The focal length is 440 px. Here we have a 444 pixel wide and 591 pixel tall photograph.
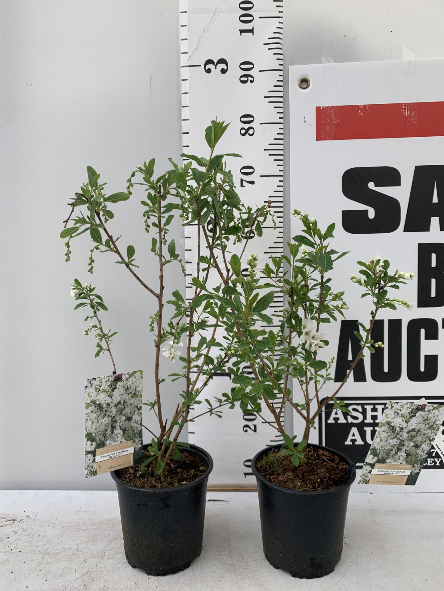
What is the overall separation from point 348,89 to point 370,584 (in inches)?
48.9

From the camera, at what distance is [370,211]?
4.16ft

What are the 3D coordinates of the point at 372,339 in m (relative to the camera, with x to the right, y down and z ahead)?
(0.44, 0.13, 1.28)

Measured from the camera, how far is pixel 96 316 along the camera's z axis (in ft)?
3.66

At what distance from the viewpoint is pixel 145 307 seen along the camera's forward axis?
1.34m

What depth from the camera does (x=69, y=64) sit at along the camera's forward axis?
4.18ft

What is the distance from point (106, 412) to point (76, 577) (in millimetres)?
371

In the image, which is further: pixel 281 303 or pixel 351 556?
pixel 281 303

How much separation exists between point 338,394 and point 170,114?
0.96 metres

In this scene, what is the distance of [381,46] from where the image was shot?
125 cm

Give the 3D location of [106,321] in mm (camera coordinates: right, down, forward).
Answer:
(-351, 78, 1340)

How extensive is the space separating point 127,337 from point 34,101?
0.74 m

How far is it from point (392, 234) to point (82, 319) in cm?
95

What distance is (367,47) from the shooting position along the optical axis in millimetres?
1249

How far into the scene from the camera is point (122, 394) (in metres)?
1.03

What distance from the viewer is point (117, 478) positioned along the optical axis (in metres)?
1.02

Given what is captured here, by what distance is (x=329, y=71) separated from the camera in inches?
48.7

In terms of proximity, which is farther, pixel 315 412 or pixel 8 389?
pixel 8 389

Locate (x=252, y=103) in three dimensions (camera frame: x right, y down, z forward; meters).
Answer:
(0.09, -0.54, 1.25)

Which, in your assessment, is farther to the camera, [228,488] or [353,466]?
[228,488]

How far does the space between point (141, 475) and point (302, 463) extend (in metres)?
0.39
